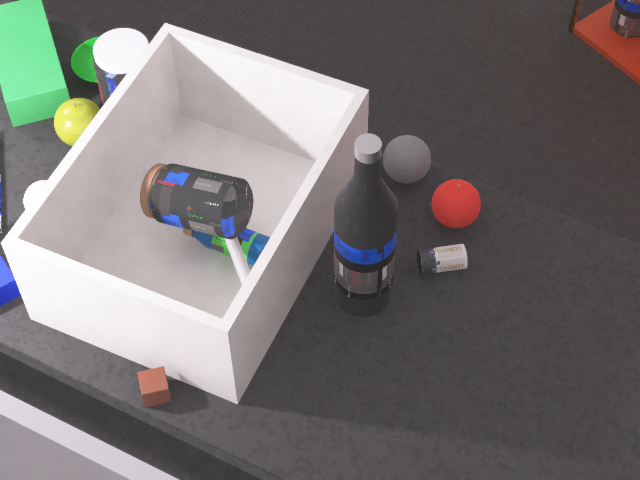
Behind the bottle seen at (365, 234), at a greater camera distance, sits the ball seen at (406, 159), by 0.7 feet.
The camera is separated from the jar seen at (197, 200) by 5.0 feet.
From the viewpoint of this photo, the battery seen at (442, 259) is 5.2 feet away.
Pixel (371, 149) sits 4.4 feet from the camera.
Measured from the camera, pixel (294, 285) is 5.1 feet away.
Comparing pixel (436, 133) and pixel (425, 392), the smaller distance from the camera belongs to pixel (425, 392).
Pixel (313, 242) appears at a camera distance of 5.1 feet.
